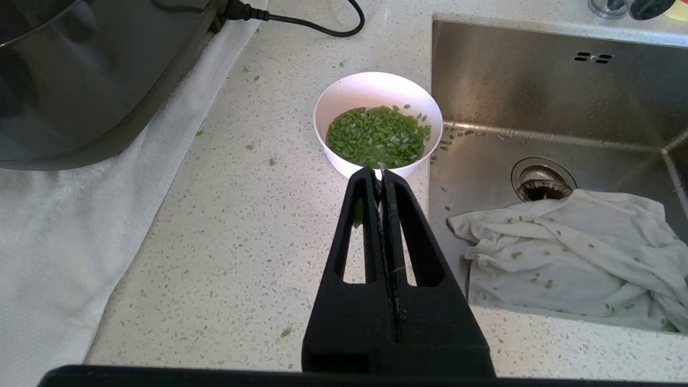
> Point to a white towel. If it isn't there, say "missing".
[54, 242]
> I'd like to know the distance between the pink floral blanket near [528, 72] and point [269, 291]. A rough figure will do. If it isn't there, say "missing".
missing
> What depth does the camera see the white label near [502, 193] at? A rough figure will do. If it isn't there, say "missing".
missing
> Give the depth of point [312, 60] relative to the camera. A rough figure will do.
roughly 18 in
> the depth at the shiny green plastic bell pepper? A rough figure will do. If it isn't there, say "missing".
missing
> Give a pixel on the small pale bowl, and its distance along the optical axis in inches. If it isn't there, say "missing".
[377, 107], 15 in
> How far is point [370, 59] beyond point [47, 293] as seen from the camera? A rough figure will do.
roughly 6 in
